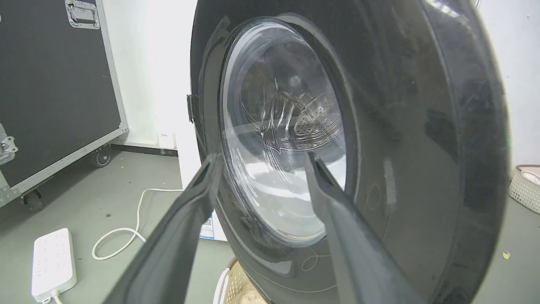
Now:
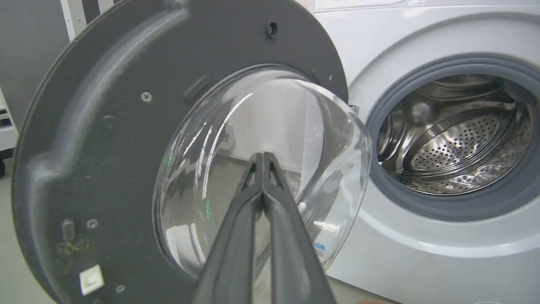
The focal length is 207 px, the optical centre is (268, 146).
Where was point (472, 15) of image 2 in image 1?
out of view
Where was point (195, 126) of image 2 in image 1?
out of view
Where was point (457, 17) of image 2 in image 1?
out of view
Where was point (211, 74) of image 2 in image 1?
out of view
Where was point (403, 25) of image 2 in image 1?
out of view
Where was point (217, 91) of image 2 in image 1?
out of view
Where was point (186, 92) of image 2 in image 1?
out of view
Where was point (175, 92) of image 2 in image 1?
out of view
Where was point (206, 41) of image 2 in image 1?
out of view
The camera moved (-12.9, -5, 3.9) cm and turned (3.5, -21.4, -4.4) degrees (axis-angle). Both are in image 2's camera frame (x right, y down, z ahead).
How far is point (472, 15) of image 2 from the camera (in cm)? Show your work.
In image 1: out of view, so can't triangulate
Depth by eye ≈ 30.0 cm
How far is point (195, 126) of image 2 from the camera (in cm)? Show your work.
In image 1: out of view, so can't triangulate
Depth by eye ≈ 17.6 cm
